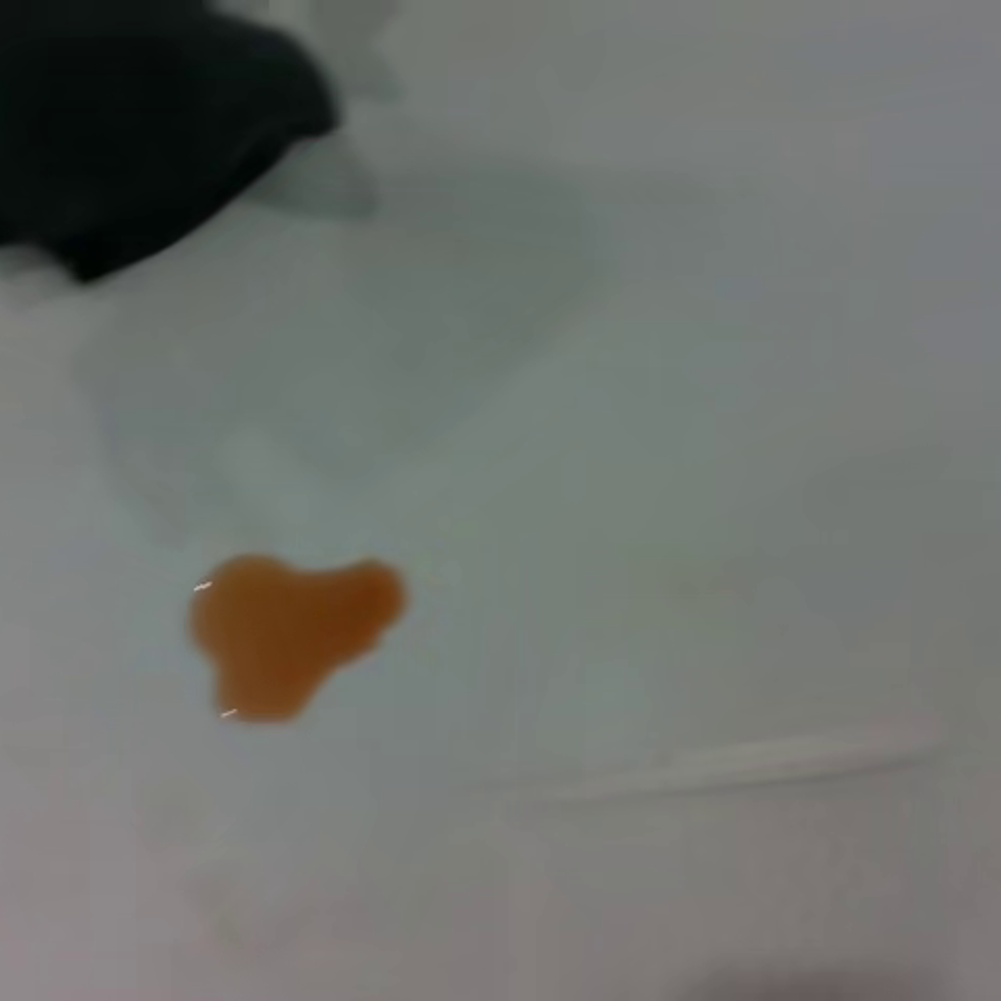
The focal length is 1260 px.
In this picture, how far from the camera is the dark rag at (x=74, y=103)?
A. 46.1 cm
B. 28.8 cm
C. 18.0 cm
B.

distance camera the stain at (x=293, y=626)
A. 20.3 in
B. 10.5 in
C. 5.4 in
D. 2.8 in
B.

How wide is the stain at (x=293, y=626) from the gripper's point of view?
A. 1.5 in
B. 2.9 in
A.

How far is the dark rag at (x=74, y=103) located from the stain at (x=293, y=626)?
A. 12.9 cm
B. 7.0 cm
A.

